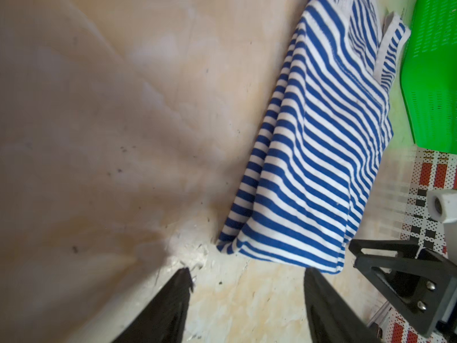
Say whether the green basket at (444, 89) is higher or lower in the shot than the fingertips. higher
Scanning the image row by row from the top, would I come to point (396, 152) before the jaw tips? yes
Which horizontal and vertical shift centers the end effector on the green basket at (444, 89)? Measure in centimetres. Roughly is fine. right by 33, up by 6
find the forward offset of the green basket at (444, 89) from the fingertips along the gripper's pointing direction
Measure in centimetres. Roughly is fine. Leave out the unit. 27
